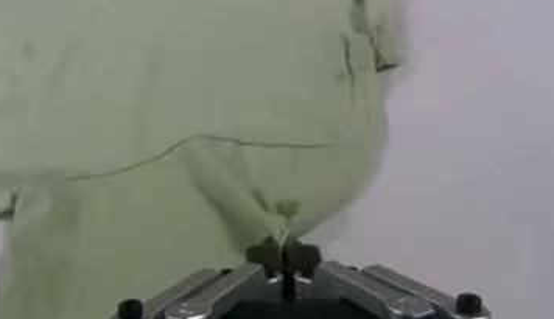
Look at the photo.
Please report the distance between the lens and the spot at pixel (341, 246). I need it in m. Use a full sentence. Relative to the camera, the spot at pixel (341, 246) sits at a depth of 0.246 metres.
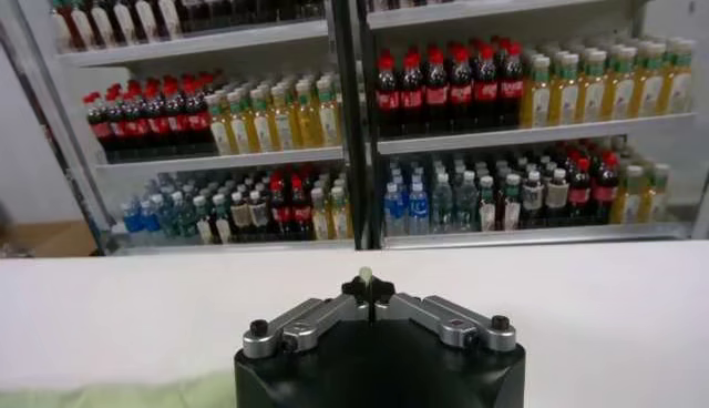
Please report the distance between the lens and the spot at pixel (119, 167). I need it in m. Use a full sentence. Relative to the camera, the spot at pixel (119, 167) sits at a depth of 1.267 metres.
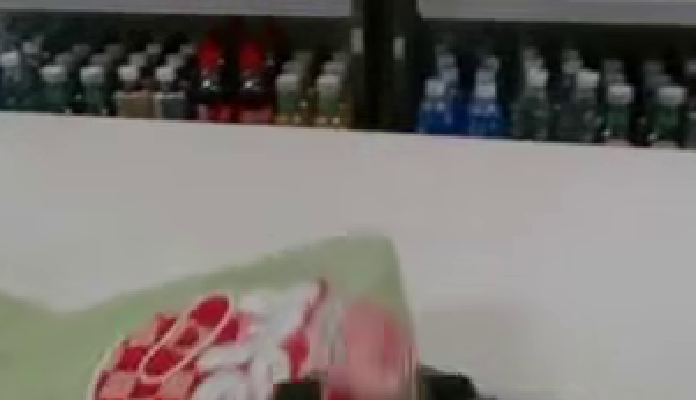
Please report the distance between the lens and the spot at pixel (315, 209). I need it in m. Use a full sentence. Relative to the camera, the spot at pixel (315, 209) sits at a depth of 0.465 metres.
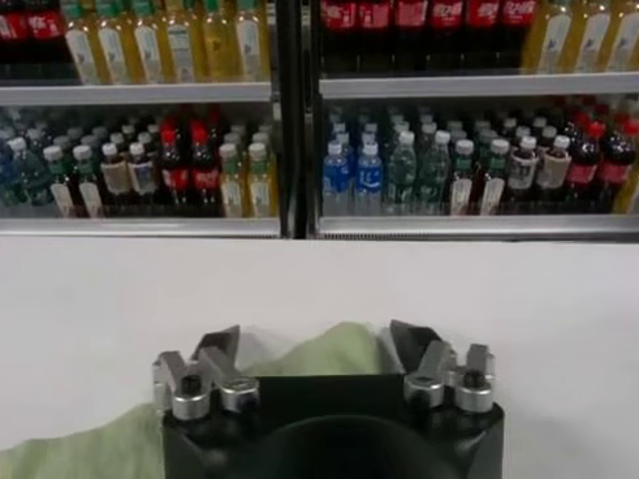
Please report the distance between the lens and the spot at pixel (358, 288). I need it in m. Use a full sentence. Relative to the camera, the spot at pixel (358, 288) sits at a depth of 0.258 metres.
